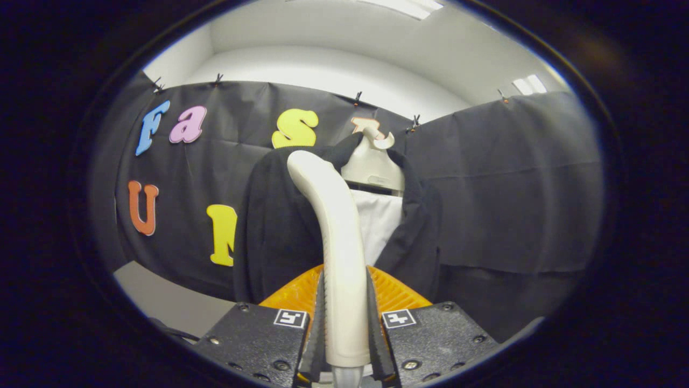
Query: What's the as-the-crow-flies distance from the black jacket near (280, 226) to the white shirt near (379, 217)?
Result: 6.0 in
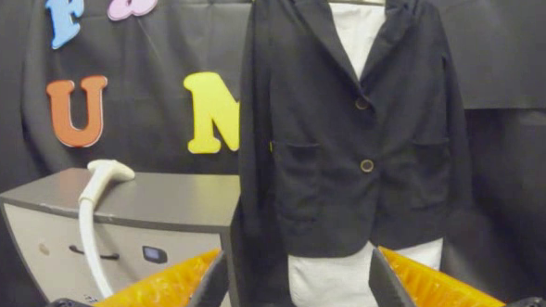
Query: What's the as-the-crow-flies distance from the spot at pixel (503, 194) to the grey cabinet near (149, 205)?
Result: 34.2 in
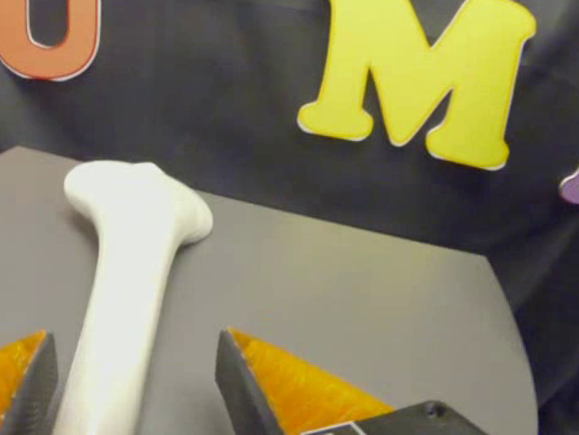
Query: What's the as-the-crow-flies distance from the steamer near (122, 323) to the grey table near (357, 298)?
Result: 6.7 in
